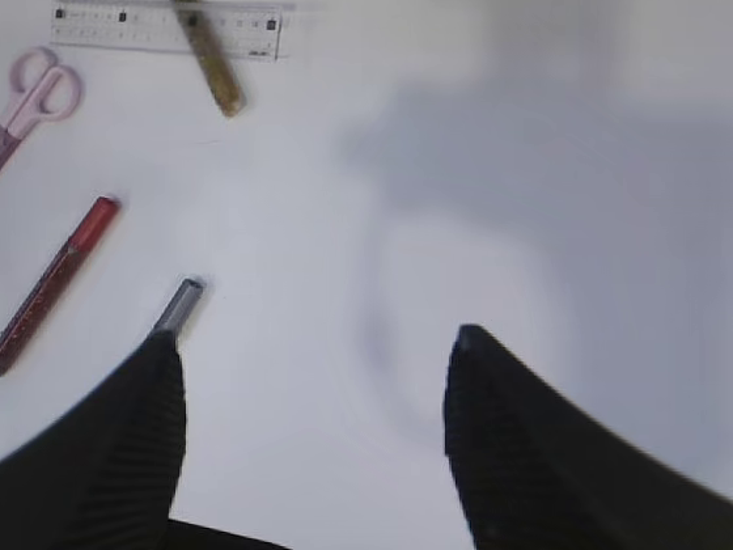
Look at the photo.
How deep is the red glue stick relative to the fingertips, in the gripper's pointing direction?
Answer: 9.0 inches
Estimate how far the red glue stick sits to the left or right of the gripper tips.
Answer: Left: 5.8 inches
